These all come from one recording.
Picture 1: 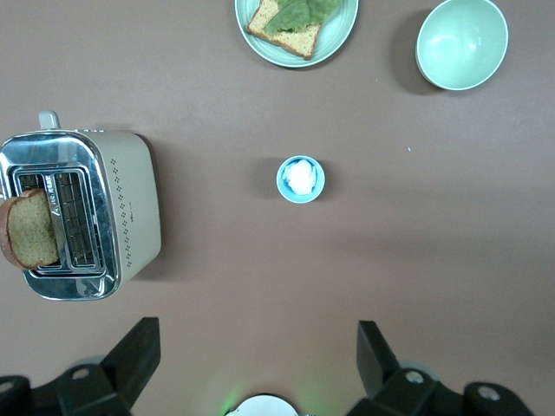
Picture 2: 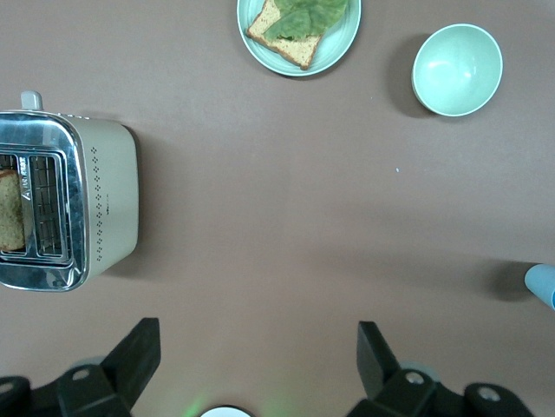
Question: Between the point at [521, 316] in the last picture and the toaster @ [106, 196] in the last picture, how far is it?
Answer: approx. 768 mm

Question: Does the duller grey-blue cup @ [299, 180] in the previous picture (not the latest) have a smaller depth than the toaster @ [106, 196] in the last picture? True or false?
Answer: false

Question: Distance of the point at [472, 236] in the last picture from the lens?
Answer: approx. 612 mm

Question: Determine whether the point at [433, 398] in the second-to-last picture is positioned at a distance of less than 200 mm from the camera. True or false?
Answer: true

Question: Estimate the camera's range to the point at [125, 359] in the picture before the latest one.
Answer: approx. 120 mm

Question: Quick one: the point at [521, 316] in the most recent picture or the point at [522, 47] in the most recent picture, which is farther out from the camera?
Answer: the point at [521, 316] in the most recent picture

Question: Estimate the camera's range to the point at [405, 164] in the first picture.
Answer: approx. 604 mm

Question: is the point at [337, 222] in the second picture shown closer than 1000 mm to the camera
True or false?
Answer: true

